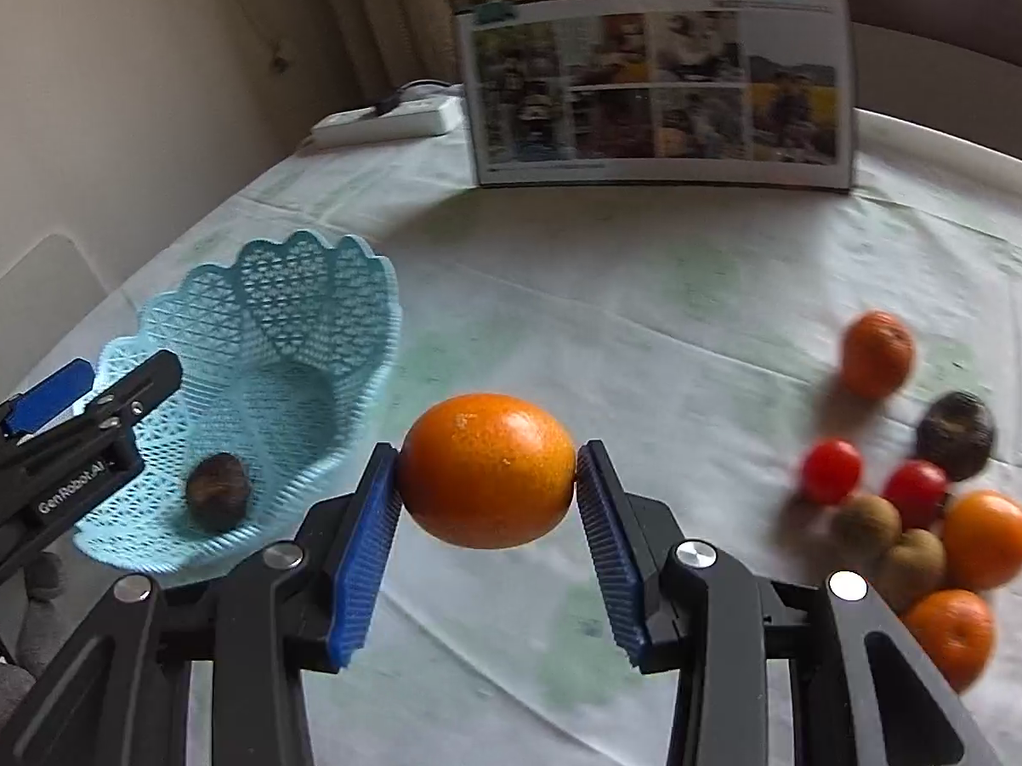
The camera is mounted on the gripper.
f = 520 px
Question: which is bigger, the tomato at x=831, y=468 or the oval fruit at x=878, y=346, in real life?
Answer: the oval fruit

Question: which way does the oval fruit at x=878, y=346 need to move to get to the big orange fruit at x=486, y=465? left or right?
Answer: left

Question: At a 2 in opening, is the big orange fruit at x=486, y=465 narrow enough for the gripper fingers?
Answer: yes

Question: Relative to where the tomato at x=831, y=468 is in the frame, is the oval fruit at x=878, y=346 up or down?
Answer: up

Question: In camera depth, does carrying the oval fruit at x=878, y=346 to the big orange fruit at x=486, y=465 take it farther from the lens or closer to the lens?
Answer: closer

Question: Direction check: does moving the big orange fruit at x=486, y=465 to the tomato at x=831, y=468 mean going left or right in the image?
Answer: right

